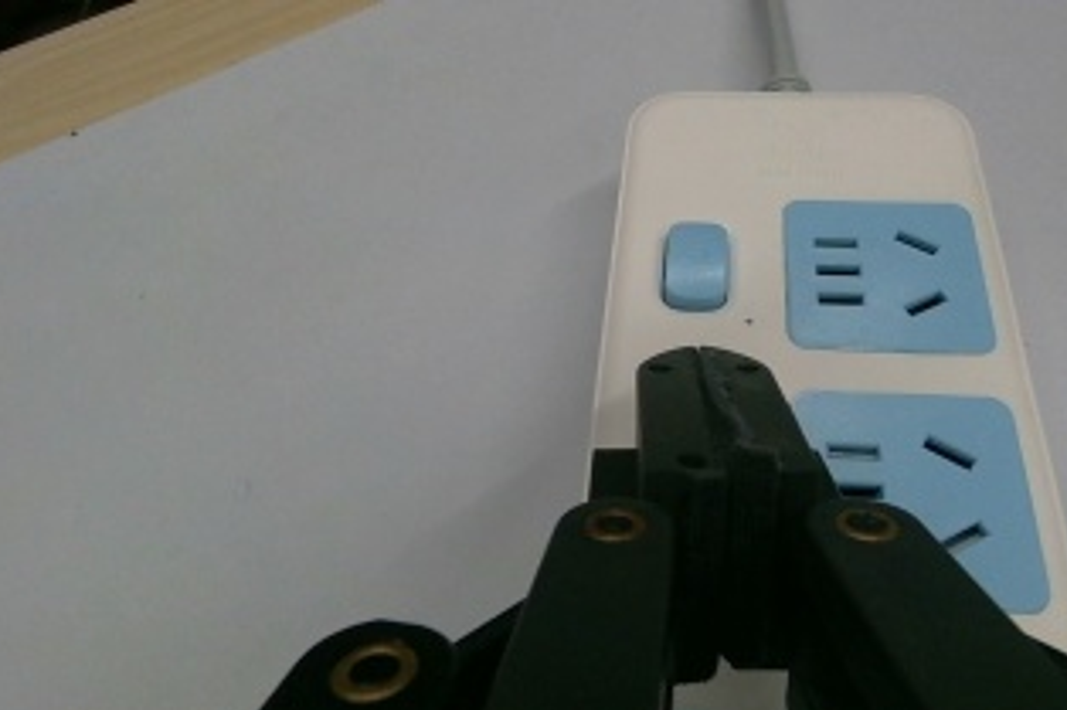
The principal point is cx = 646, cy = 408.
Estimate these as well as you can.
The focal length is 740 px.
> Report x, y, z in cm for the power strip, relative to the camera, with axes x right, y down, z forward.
(2.9, -2.7, 13.2)
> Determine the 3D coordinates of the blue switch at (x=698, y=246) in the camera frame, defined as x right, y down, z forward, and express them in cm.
(0.9, -2.9, 13.2)
